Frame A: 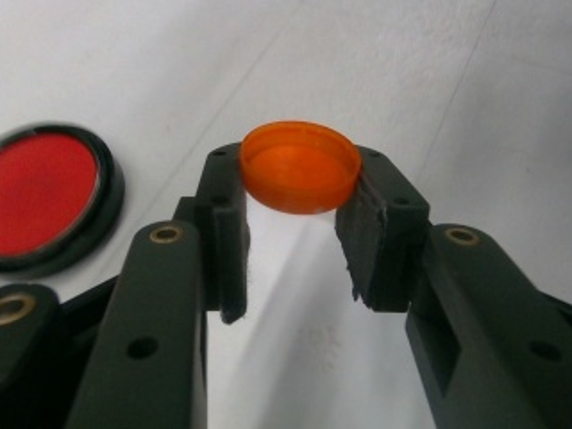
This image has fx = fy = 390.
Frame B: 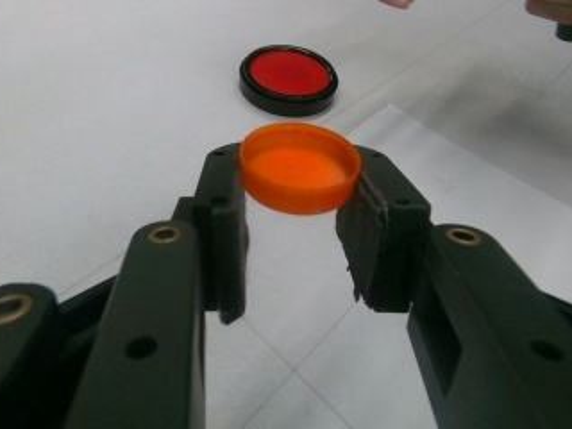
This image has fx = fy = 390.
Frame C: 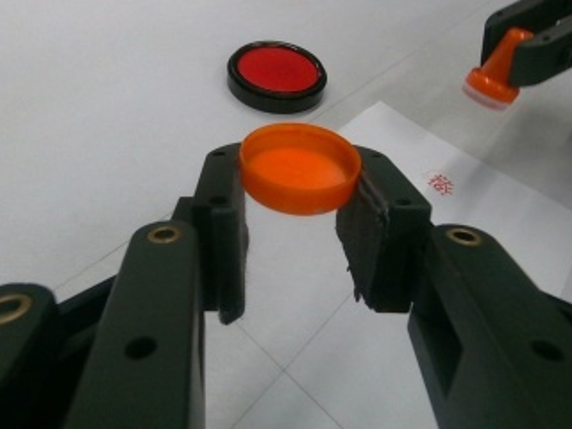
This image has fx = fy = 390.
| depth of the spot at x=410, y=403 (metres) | 0.158 |
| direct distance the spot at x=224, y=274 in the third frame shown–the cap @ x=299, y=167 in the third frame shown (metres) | 0.040 |
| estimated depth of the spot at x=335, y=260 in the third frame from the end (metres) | 0.144 |
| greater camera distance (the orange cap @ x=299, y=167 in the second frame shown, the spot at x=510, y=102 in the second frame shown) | spot at x=510, y=102 in the second frame shown |
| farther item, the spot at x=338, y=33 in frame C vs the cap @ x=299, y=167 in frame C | spot at x=338, y=33 in frame C |
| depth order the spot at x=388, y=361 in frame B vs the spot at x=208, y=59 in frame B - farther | spot at x=208, y=59 in frame B |
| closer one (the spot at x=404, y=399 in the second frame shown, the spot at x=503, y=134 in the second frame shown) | spot at x=404, y=399 in the second frame shown |
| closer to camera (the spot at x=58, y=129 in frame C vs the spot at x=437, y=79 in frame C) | spot at x=58, y=129 in frame C |
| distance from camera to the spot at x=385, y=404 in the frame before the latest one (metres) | 0.157 |
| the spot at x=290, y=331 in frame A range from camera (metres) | 0.133 |
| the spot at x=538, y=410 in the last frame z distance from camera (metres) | 0.044 |
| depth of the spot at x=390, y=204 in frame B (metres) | 0.085 |
